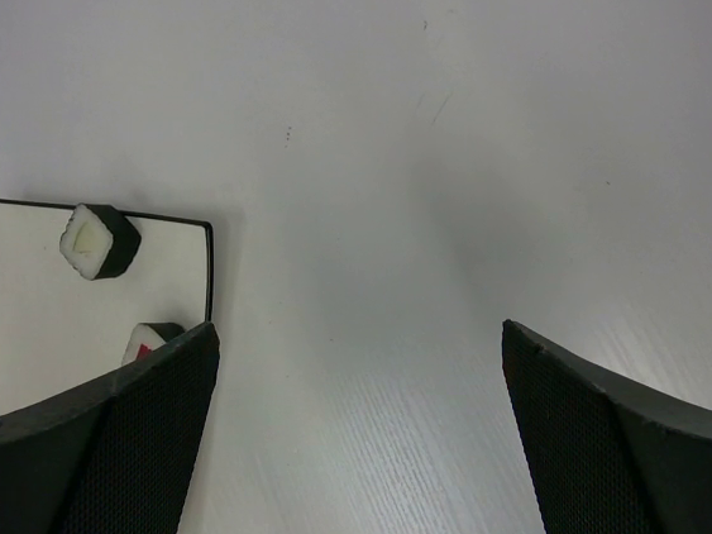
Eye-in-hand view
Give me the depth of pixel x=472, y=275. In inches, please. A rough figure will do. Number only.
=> 10
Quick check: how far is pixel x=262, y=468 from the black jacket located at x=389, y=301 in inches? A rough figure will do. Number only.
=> No black jacket in this image.
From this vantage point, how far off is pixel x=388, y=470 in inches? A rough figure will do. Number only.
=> 11
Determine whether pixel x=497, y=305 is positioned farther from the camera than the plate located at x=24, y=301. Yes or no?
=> No.
